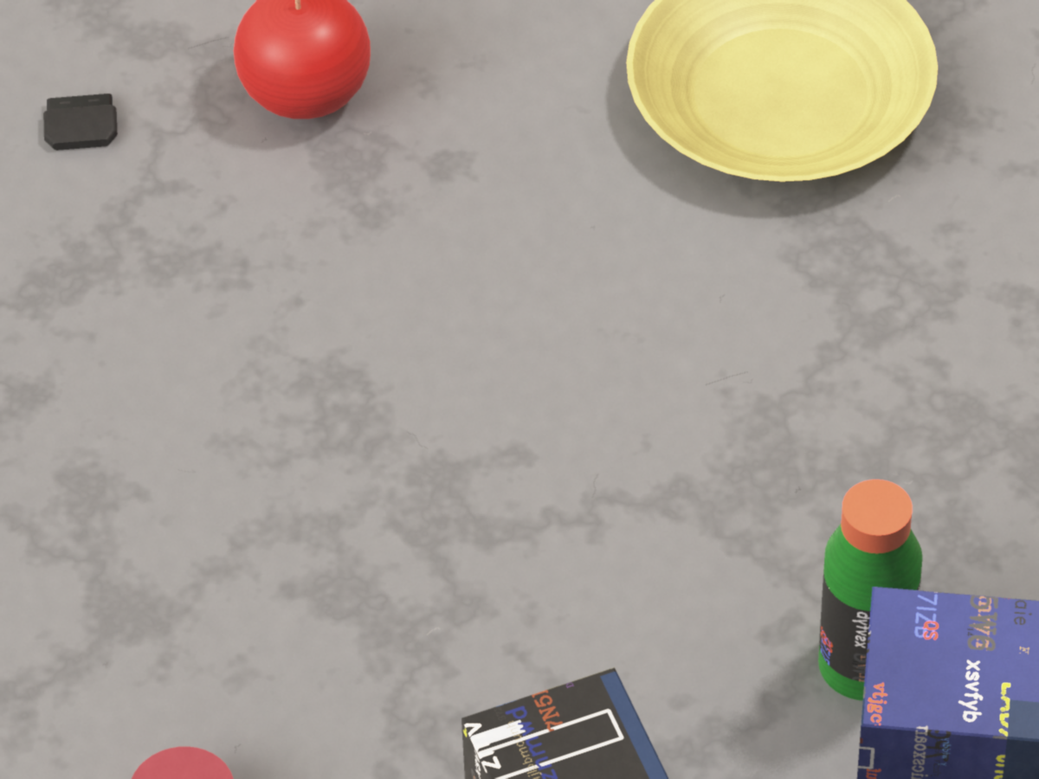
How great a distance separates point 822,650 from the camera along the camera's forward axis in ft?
6.185

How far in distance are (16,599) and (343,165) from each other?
0.981 ft

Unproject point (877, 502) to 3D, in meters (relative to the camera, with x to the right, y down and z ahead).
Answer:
(0.154, 0.049, 1.814)

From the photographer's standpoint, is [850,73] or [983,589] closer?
[983,589]

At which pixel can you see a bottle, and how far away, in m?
(858,567), 1.821 m

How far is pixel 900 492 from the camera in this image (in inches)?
71.53

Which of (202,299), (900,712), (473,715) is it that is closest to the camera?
(473,715)

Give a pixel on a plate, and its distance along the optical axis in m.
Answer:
(782,81), 2.119 m

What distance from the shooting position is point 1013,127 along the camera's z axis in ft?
6.897

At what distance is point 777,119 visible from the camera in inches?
82.80

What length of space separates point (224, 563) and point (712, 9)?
0.408m

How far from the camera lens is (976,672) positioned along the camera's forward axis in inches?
64.90

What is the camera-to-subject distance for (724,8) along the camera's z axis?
7.024 feet

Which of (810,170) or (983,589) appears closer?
(983,589)

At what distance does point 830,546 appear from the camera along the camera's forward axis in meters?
1.835

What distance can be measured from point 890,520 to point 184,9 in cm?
54.8

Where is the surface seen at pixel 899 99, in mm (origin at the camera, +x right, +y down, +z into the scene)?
(188, -144, 2097)

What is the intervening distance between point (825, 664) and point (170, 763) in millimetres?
295

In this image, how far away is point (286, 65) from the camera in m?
2.070
